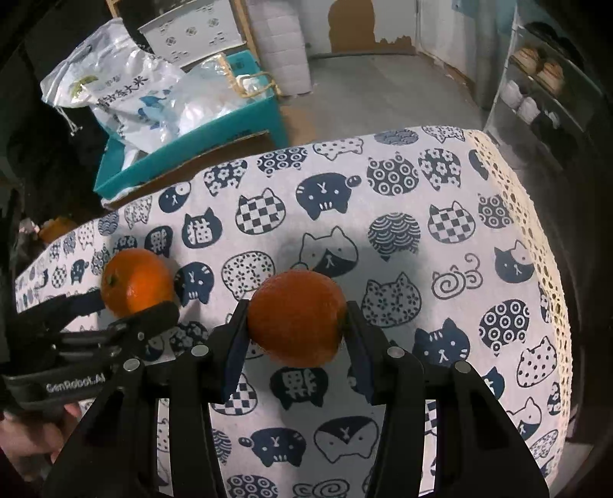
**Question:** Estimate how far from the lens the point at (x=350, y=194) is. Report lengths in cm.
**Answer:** Maybe 16.8 centimetres.

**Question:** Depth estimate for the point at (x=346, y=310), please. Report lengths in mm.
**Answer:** It's roughly 102 millimetres from the lens.

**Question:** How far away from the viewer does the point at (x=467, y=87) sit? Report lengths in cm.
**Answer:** The depth is 80.0 centimetres.

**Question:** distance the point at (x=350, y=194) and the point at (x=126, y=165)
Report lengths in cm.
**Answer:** Around 43.6 centimetres, point to point.

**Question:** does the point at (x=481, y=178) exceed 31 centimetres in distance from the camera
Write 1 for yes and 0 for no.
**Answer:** 0

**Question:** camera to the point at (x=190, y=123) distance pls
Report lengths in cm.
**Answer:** It's 31.3 centimetres away.

